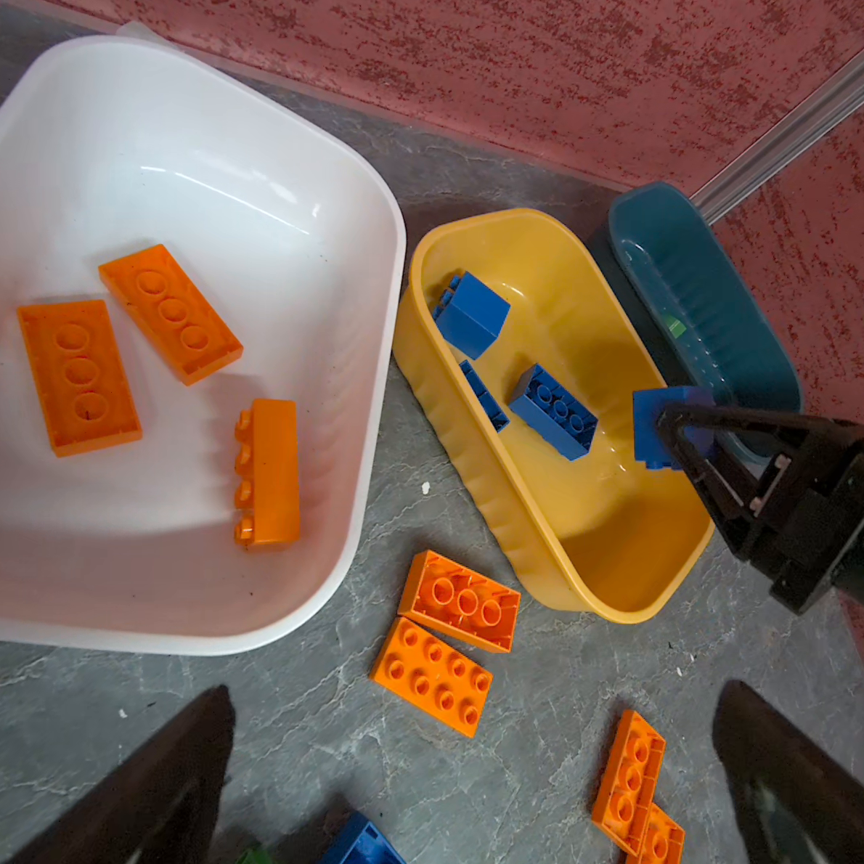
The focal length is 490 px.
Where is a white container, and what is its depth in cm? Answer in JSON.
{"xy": [378, 226], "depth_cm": 27.9}
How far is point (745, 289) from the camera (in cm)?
47.6
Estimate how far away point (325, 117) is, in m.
0.356
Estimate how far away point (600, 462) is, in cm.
38.5
